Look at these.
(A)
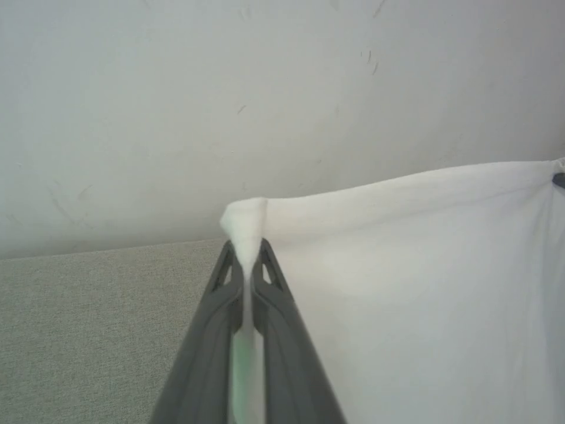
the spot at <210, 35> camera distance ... 11 inches.
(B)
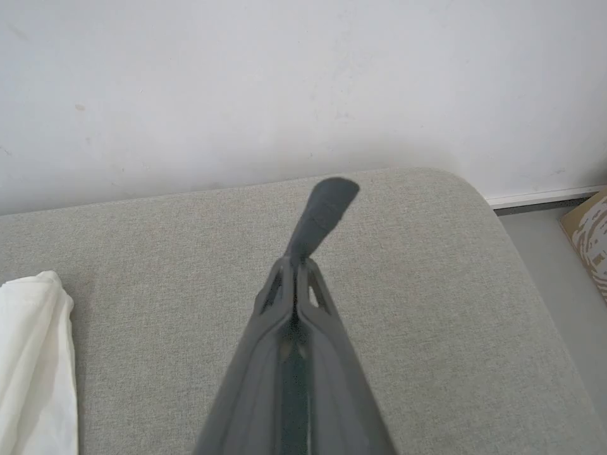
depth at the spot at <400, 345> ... 10 inches.
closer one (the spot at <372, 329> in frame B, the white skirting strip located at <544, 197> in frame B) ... The spot at <372, 329> in frame B.
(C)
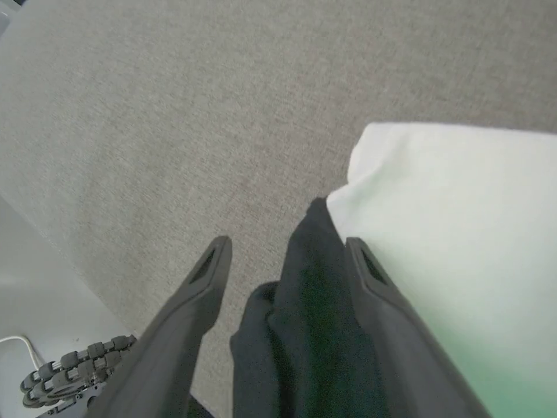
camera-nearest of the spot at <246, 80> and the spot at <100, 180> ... The spot at <246, 80>.
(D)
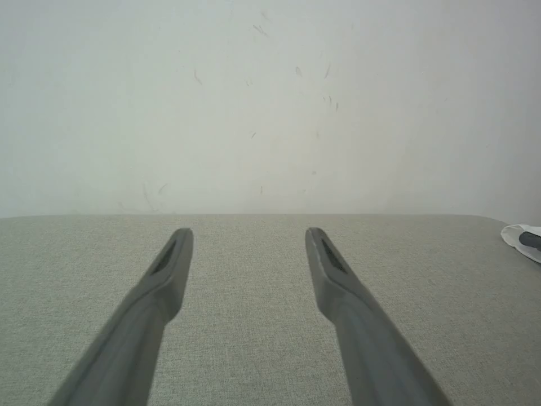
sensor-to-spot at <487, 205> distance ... 33 inches.
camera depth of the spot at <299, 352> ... 10 inches.
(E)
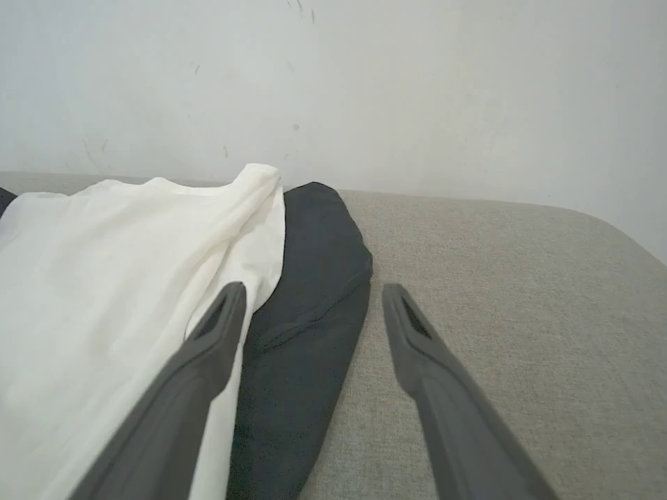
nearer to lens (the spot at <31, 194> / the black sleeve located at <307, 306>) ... The black sleeve located at <307, 306>.
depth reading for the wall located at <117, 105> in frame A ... 12 inches.
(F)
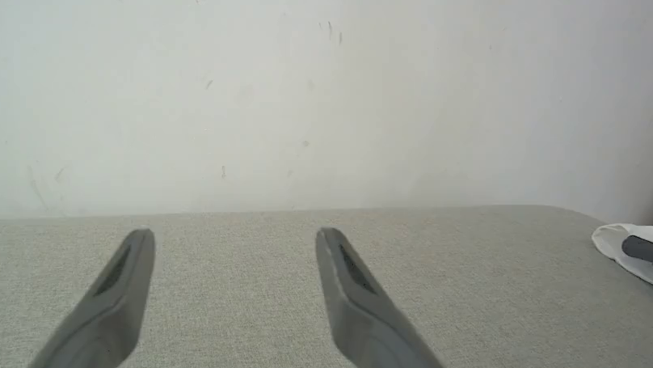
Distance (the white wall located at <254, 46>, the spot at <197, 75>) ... 3 inches.
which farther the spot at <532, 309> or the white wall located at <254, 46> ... The white wall located at <254, 46>.
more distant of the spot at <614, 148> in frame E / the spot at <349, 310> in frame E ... The spot at <614, 148> in frame E.
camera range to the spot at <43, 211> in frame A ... 15 inches.
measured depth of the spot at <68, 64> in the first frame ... 11 inches.
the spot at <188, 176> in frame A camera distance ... 16 inches.
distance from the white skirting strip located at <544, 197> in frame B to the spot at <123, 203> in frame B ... 31 inches.
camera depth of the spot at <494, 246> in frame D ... 19 inches.
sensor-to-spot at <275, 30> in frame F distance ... 21 inches.
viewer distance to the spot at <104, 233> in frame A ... 17 inches.
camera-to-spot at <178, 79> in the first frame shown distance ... 12 inches.
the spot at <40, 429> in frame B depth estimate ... 8 inches.
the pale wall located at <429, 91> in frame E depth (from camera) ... 20 inches.
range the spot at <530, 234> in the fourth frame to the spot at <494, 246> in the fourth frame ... 2 inches.
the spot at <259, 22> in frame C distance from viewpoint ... 7 inches.
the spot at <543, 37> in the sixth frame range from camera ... 28 inches.
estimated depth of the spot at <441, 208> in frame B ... 14 inches.
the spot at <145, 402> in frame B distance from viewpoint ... 9 inches.
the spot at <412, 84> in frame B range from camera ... 16 inches.
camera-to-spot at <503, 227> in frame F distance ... 21 inches.
